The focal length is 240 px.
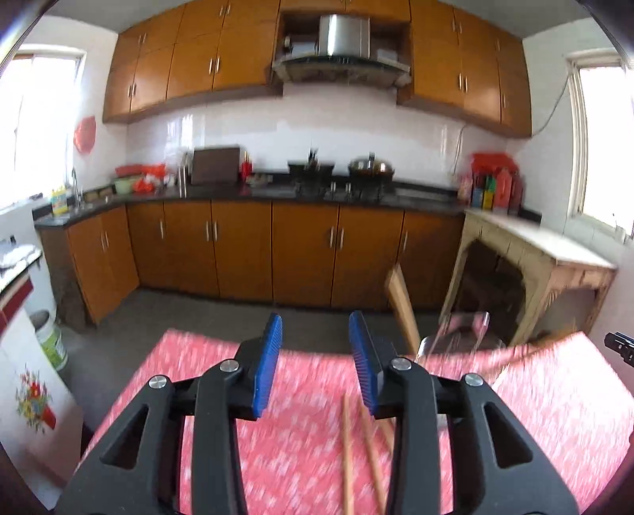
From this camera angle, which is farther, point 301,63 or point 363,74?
point 363,74

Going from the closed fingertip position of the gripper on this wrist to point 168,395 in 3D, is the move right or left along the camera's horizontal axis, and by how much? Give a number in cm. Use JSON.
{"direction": "left", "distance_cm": 4.9}

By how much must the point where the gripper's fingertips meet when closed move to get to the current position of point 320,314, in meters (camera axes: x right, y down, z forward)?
(0.028, 0.337, 1.432)

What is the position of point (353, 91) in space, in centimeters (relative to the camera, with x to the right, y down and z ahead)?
(28.1, -126.1, 153.2)

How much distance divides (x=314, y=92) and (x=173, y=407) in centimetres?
197.7

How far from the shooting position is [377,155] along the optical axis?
1714 mm

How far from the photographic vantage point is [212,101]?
4.969ft

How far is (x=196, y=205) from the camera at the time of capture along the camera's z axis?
1.335 metres

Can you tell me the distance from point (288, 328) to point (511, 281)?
1.378 metres

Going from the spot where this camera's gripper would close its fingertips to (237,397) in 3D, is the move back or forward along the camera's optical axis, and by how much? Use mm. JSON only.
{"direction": "back", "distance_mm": 63}

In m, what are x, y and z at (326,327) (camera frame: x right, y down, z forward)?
(0.059, 0.424, 1.435)

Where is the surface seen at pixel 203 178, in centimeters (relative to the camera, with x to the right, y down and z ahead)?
(-90.5, -63.4, 173.1)

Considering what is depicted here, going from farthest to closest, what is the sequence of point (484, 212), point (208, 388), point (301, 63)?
point (484, 212)
point (301, 63)
point (208, 388)

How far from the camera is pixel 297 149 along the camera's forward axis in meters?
1.725

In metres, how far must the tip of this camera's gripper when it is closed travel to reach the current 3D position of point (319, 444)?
0.261

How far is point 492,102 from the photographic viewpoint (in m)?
1.140

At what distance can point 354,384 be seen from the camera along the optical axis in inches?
14.73

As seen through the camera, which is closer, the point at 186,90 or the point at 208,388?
the point at 208,388

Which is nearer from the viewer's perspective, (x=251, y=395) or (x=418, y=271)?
(x=251, y=395)

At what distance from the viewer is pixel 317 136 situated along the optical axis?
168.0 cm

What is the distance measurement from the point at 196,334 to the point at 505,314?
1.767 m

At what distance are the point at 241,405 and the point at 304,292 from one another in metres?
1.490

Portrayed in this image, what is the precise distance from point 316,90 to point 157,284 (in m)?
1.915

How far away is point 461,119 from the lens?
146.0 cm

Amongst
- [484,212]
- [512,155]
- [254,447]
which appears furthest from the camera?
[512,155]

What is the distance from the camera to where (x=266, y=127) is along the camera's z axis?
65.46 inches

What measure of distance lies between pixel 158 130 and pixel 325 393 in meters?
2.382
